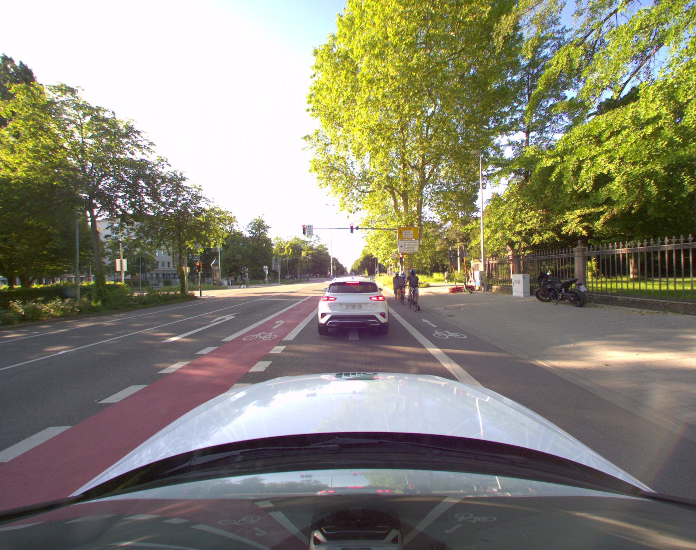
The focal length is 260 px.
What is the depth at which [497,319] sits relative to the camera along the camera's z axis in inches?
313

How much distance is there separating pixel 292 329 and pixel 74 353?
459 cm

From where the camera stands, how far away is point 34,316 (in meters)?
10.8

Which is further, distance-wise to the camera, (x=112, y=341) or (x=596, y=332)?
(x=112, y=341)

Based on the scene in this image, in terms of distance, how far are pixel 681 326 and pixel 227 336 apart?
10289 mm

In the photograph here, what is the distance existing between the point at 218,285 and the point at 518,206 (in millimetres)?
45283

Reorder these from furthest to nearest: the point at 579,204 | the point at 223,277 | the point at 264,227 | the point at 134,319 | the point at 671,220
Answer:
1. the point at 264,227
2. the point at 223,277
3. the point at 671,220
4. the point at 134,319
5. the point at 579,204

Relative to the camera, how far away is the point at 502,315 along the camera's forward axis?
27.8 ft

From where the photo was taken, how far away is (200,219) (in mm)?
22838

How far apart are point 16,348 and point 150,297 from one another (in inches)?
470

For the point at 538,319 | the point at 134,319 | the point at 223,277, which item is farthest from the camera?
the point at 223,277

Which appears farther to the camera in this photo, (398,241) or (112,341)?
(398,241)

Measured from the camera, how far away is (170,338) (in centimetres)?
657

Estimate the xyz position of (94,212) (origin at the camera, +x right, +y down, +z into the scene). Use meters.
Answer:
(-12.50, -2.94, 12.60)

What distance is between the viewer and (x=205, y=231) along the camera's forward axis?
22.0 metres

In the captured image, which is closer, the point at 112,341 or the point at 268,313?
the point at 112,341

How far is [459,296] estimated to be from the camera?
1441cm

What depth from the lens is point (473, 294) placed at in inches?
571

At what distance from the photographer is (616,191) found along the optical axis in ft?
23.2

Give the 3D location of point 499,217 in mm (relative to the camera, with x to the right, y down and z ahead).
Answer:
(10146, -3823, 18066)

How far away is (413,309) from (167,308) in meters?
13.2

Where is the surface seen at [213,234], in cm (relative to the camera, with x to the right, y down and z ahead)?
(-1165, -323, 2178)

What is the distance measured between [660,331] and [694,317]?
5.57 ft
